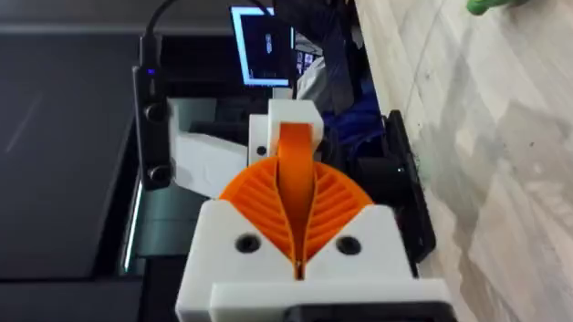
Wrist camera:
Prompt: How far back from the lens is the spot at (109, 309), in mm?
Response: 1889 millimeters

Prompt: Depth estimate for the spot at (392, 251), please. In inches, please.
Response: 4.4 inches

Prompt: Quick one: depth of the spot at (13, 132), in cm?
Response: 236.6 centimeters

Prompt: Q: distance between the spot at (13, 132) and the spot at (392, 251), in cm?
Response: 300.2 centimeters

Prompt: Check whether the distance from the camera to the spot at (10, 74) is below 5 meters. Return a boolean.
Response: true

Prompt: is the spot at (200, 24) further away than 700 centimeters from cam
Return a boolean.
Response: false

